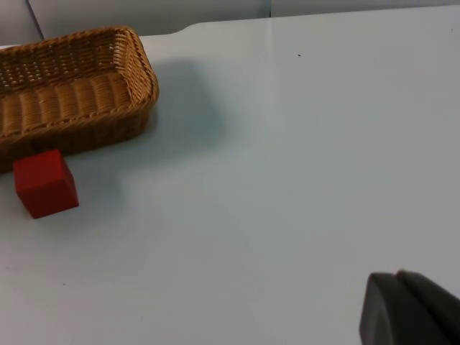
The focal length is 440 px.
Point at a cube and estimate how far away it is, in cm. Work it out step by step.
Pixel: (47, 183)
Opposite edges: (35, 155), (53, 213)
Size in pixels = sqrt((53 - 35)^2 + (213 - 155)^2) = 61 px
Physical size: about 6.7 cm
Distance from the camera = focal length * physical size / size in pixels = 440 * 6.7 / 61 = 48.3 cm
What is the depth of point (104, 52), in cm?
64.4
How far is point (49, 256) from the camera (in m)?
0.458
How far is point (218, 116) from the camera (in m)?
0.588
